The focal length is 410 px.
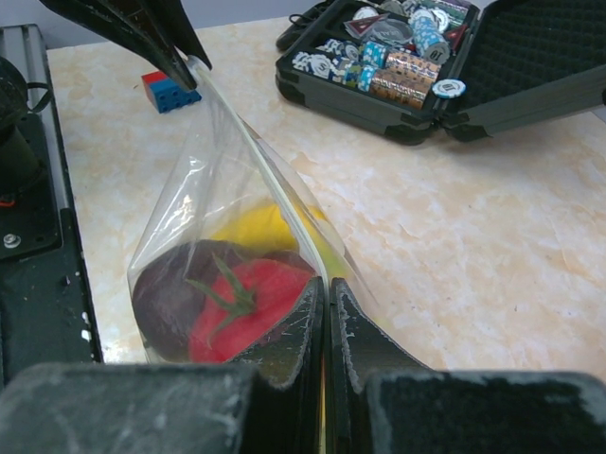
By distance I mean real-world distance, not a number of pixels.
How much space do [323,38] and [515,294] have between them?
41.7 cm

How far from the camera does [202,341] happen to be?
8.52 inches

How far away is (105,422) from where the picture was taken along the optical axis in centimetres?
3.2

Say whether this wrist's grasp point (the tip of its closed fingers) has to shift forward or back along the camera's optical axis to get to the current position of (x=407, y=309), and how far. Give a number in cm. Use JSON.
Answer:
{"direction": "forward", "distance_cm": 23.3}

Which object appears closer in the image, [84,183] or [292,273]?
[292,273]

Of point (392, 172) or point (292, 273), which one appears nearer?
point (292, 273)

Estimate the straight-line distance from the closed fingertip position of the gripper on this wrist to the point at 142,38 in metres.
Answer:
0.15

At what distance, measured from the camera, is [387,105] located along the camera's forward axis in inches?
18.86

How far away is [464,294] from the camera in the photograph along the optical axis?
1.291 feet

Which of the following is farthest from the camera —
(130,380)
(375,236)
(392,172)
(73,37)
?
(73,37)

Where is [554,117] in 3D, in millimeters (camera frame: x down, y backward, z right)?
(-113, -397, 259)

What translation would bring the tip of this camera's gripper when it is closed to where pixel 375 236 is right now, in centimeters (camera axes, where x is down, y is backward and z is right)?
(-1.1, -28.2, 6.8)

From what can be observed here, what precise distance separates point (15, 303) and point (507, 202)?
50.7 cm

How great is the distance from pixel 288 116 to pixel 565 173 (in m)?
0.37

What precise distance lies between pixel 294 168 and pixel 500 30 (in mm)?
389

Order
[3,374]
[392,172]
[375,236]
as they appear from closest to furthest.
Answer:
[3,374] → [375,236] → [392,172]

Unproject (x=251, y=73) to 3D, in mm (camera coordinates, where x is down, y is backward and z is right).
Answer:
(-218, -589, -72)

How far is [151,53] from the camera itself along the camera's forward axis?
0.703 feet

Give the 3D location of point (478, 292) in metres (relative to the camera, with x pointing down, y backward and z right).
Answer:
(0.066, -0.395, 0.176)

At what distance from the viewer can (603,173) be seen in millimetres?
507

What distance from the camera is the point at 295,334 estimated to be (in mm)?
93

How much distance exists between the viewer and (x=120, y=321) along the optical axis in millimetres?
368

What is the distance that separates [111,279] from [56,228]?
0.08 m

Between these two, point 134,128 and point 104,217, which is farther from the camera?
point 134,128

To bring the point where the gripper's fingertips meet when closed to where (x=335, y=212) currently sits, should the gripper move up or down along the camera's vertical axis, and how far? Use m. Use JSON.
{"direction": "up", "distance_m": 0.038}

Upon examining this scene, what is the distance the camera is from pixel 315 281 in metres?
0.14

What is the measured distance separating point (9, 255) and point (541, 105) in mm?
526
